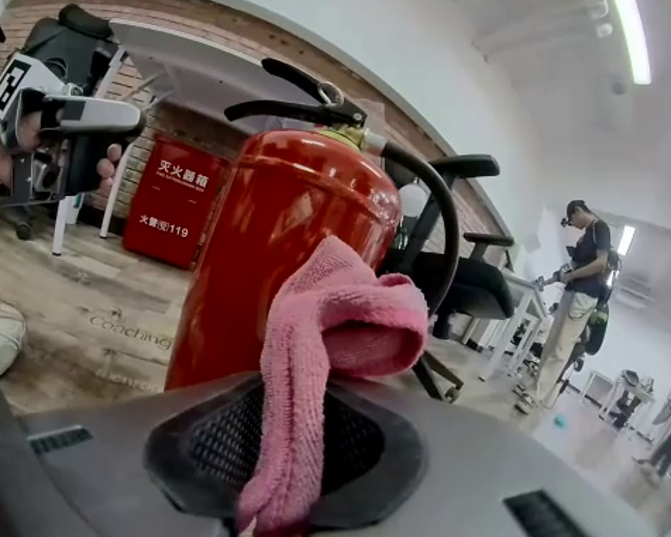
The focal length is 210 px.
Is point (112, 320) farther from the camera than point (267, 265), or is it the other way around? It's point (112, 320).
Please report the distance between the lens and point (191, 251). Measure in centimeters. Its depth is about 78.8 cm.
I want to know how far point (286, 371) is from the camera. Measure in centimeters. 8.3 cm, roughly.
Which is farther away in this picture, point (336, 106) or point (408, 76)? It's point (408, 76).
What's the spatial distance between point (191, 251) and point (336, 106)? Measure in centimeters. Looks like 90.3 cm.
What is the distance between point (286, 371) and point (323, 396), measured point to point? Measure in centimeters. Around 1.9 cm, point to point.
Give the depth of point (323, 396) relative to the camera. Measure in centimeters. Somewhere near 8.3 cm.
